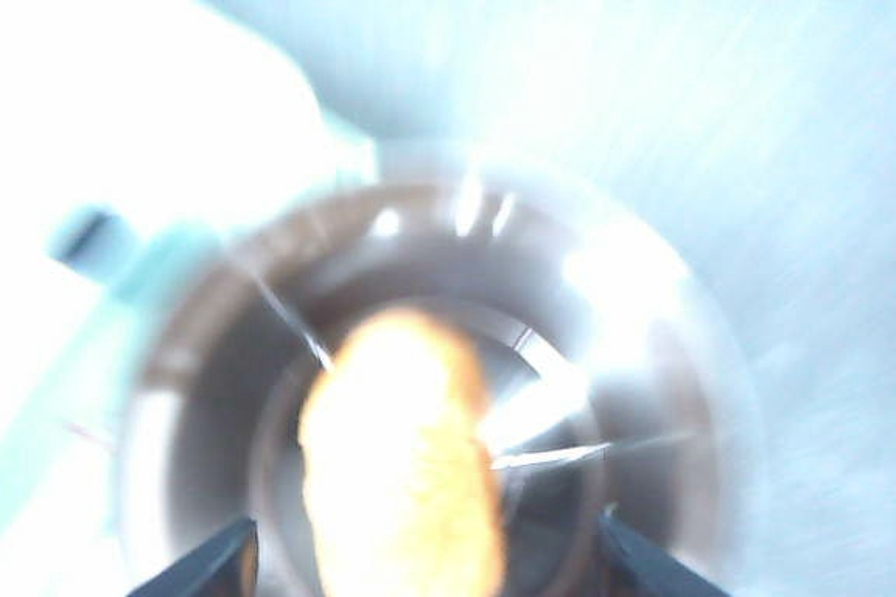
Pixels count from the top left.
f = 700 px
left/right shift for the potato located at (400,482) (cm; use signs: + is right) = -0.6
forward gripper travel left to the potato located at (400,482) (cm) = 4.5
